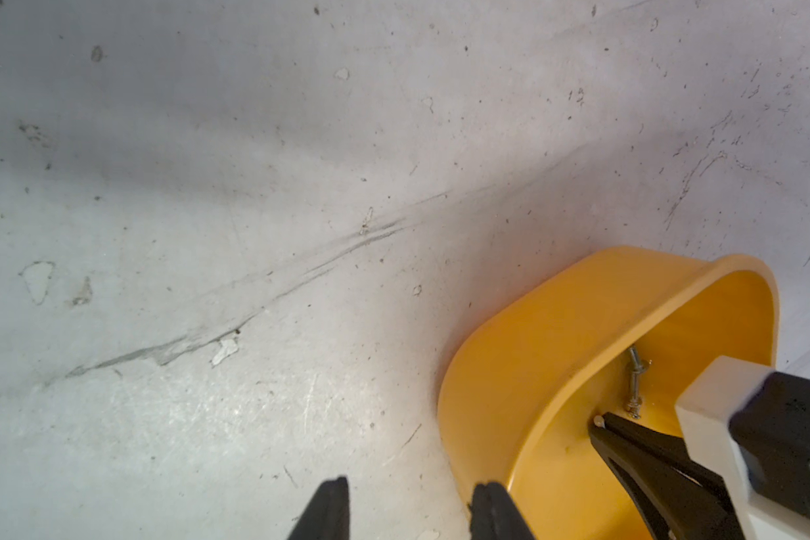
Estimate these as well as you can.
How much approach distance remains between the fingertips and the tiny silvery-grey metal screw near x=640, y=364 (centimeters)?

15.0 centimeters

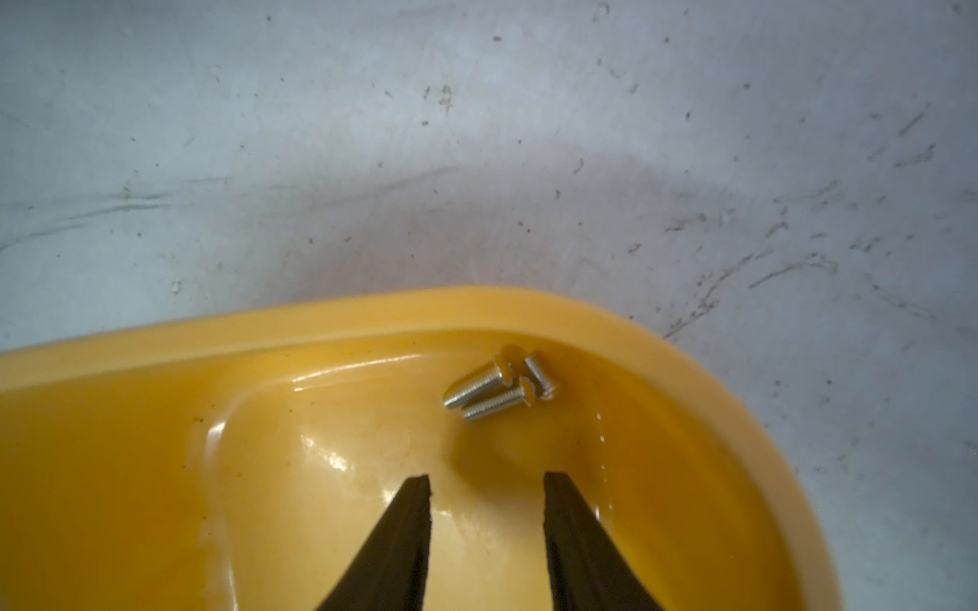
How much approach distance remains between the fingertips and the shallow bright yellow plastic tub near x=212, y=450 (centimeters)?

2.0 centimeters

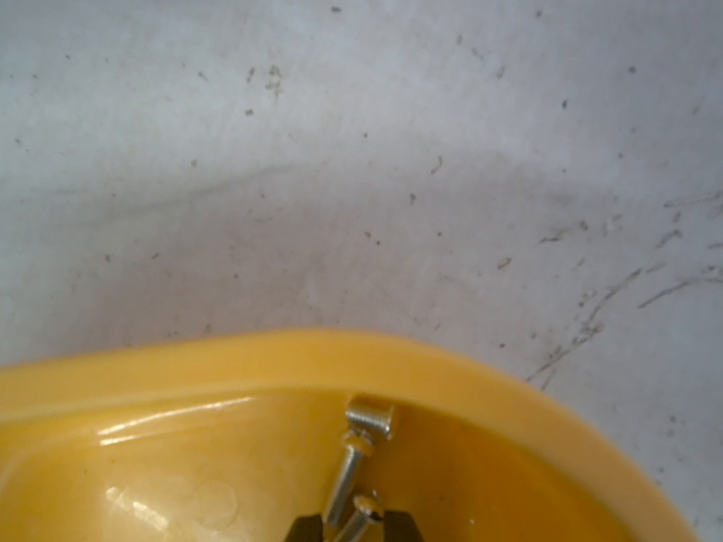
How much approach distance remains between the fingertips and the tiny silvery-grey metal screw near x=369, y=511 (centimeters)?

0.7 centimeters

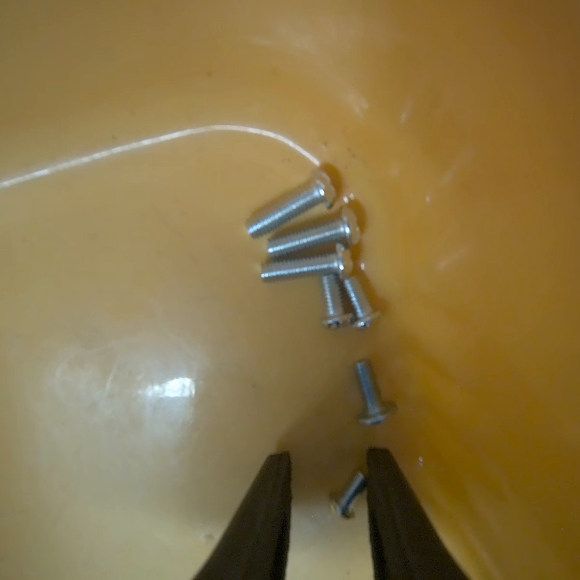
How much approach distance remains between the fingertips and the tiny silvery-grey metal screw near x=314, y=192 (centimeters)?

2.1 centimeters

